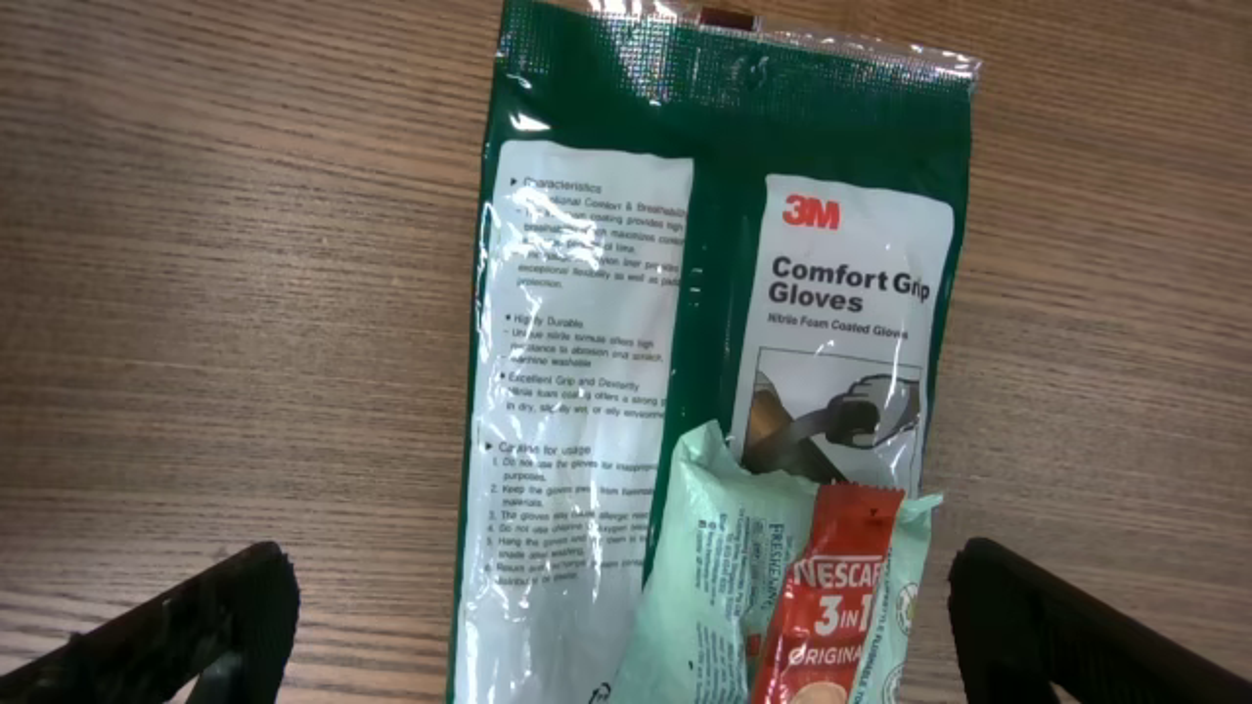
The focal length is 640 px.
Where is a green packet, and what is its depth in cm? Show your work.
Location: (728, 153)
Edge pixels: (472, 343), (932, 387)
Size in the image = sqrt((932 - 472)^2 + (387 - 343)^2) = 462 px
Actual size: about 12.9 cm
Depth = focal length * actual size / size in the image = 640 * 12.9 / 462 = 17.9 cm
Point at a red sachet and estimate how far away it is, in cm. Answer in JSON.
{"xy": [818, 626], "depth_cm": 13.1}
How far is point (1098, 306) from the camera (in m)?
0.20
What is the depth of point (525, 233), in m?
0.16
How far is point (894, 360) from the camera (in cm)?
17.7
